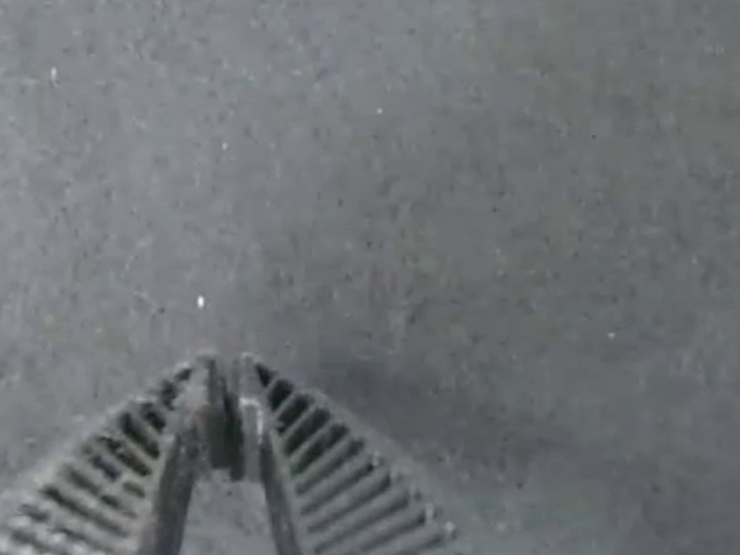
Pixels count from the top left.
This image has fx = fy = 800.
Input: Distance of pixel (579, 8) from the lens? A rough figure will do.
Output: Around 15cm
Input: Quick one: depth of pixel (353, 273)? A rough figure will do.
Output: Around 14cm
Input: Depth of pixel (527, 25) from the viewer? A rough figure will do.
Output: Around 15cm
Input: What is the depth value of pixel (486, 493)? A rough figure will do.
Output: Around 14cm
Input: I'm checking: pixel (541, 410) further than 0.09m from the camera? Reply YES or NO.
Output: YES
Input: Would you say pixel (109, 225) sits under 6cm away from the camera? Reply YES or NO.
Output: NO
